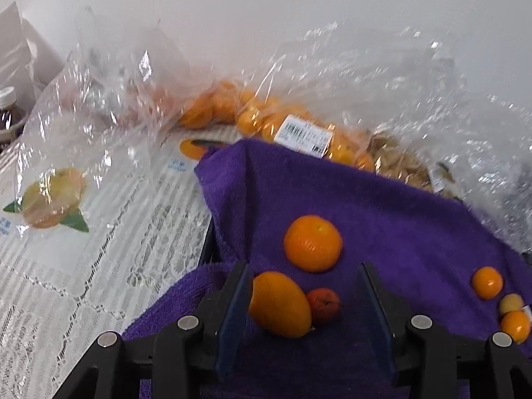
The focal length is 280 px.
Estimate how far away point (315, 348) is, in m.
0.151
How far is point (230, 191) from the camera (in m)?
0.184
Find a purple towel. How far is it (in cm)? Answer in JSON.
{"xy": [317, 386], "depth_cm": 13.3}
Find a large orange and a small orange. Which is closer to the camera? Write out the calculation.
Large orange: at (312, 241), depth: about 18.4 cm
Small orange: at (487, 280), depth: about 21.9 cm
Compare the depths: 18.4 < 21.9
Answer: large orange
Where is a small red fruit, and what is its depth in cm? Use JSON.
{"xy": [325, 303], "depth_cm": 15.9}
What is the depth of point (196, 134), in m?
0.290
